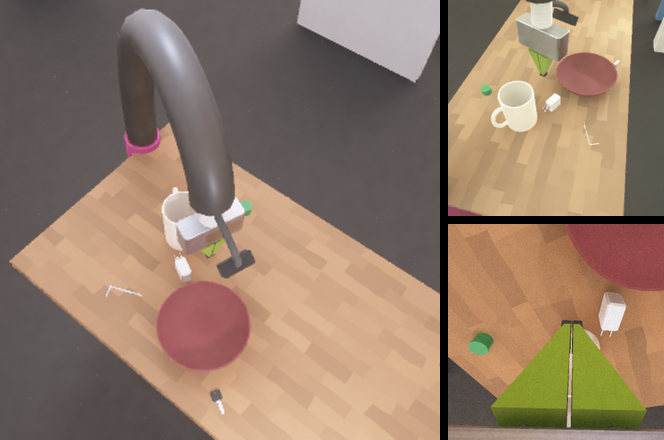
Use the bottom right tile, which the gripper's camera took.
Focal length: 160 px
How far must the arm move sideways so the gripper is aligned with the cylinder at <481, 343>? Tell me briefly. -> 14.2 centimeters left, more or less.
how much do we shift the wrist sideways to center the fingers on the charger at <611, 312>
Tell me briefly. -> Approximately 4.6 centimeters right.
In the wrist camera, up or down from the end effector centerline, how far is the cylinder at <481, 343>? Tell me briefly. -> Should be 8.2 centimeters down.
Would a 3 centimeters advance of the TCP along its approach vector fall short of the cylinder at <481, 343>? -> Yes.
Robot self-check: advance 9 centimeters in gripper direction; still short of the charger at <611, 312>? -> No.
